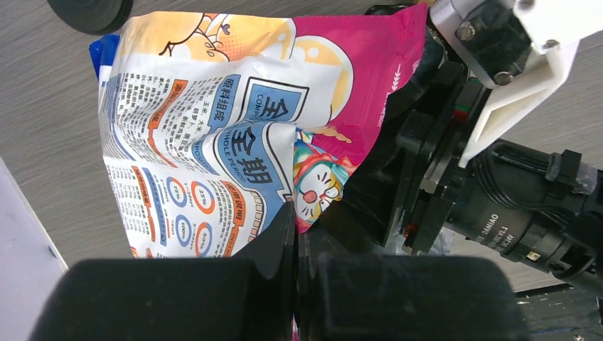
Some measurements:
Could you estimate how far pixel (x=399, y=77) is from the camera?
The camera is 13.1 centimeters from pixel (x=399, y=77).

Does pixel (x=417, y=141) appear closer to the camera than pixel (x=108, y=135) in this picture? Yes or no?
yes

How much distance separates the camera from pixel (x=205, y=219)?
Somewhere near 15.8 centimeters.

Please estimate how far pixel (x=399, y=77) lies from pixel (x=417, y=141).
Somewhere around 2.9 centimeters.

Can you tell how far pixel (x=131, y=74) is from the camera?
Its depth is about 15.5 centimeters.

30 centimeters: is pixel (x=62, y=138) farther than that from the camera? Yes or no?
yes

